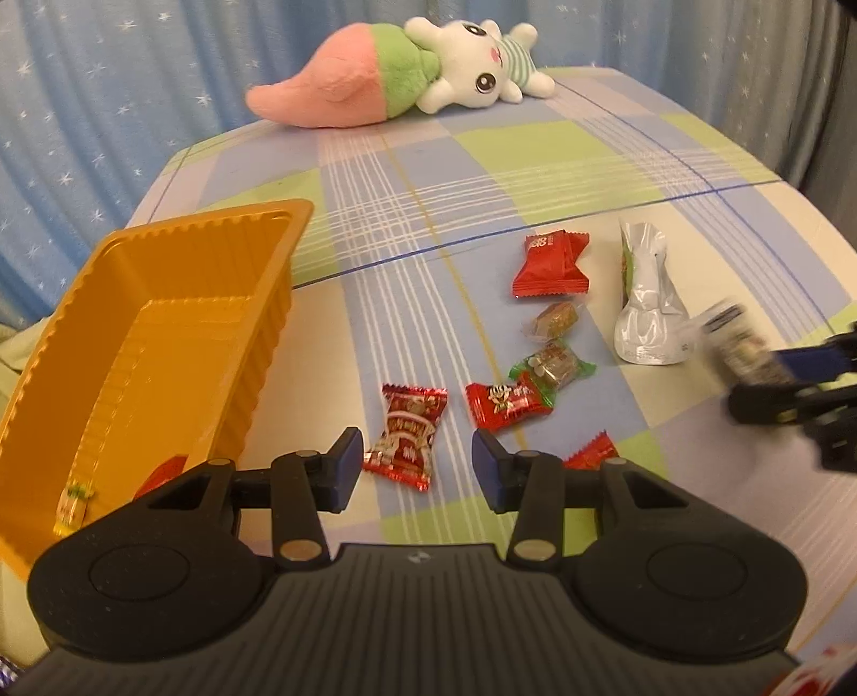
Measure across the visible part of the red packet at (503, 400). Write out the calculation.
True size ≈ 3.6 cm
Edges: (471, 411), (537, 389)
Size in the image = √((537 - 471)² + (411 - 389)²) = 70 px
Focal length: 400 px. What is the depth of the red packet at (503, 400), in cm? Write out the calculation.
Distance = focal length · true size / size in the image = 400 · 3.6 / 70 = 20.6 cm
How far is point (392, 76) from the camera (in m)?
0.37
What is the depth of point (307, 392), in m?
0.23
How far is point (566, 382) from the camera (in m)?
0.21
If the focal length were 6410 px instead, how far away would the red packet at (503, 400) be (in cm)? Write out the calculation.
Distance = focal length · true size / size in the image = 6410 · 3.6 / 70 = 329.7 cm
